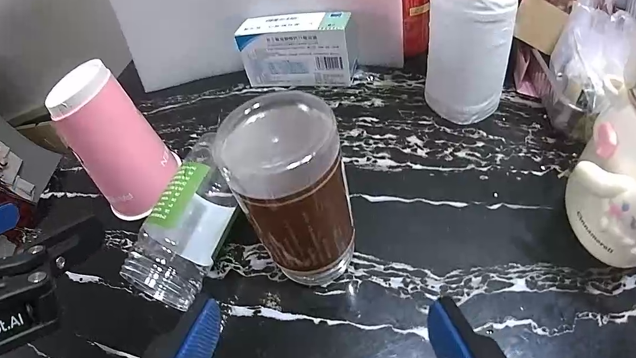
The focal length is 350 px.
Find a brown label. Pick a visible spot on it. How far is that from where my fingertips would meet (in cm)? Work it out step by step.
Where the fingertips would meet: at (325, 302), depth ≈ 12.9 cm
Brown label: at (304, 230), depth ≈ 17.9 cm
Ahead = object depth - fingertip depth = 17.9 - 12.9 = 5.0 cm
Right of the fingertips ≈ -1.1 cm
Down from the fingertips ≈ -2.4 cm
Distance = √(ahead² + right² + down²) = √(5.0² + (-1.1)² + (-2.4)²) = 5.7 cm
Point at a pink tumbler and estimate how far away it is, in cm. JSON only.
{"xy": [127, 160], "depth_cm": 26.3}
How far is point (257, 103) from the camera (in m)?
0.172
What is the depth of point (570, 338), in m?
0.183
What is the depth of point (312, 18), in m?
0.325
